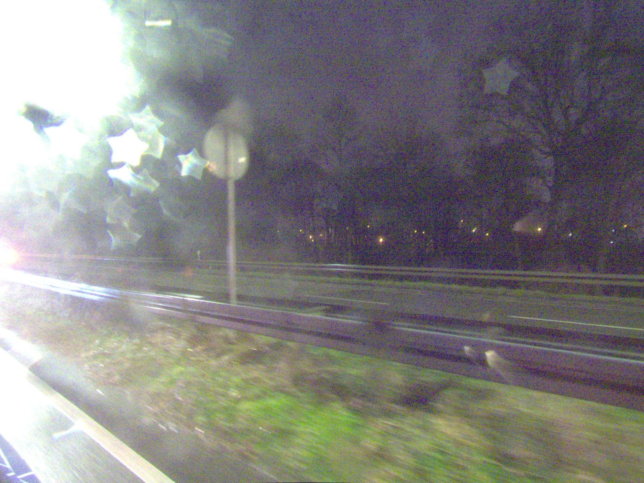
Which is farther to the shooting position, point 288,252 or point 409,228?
point 409,228

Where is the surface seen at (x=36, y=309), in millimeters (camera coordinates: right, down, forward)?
(-6431, 1495, 8881)

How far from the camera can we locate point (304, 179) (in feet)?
152

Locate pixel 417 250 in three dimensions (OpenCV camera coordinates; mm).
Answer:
(6808, 600, 28799)

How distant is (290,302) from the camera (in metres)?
10.4

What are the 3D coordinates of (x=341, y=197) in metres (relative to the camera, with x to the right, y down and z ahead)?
(2.25, -4.91, 46.33)

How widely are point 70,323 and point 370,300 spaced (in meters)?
7.15

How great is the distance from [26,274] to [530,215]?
94.7 ft

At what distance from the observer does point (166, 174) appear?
58401 mm

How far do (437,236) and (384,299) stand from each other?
2103cm

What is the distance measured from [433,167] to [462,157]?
916 cm

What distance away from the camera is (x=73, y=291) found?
8243mm

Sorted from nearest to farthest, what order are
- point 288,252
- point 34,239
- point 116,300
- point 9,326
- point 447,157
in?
point 116,300 → point 9,326 → point 288,252 → point 447,157 → point 34,239

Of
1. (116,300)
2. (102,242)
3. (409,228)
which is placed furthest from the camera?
(102,242)

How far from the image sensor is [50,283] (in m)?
9.27

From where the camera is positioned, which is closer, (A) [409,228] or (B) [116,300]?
(B) [116,300]

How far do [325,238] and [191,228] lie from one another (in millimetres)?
11707

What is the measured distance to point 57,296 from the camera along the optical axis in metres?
9.32

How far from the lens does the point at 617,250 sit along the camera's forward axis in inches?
669

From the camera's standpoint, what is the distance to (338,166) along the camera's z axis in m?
46.3

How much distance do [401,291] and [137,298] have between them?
9874mm

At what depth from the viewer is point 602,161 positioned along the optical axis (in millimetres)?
18092

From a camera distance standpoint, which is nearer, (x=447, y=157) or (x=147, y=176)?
(x=447, y=157)
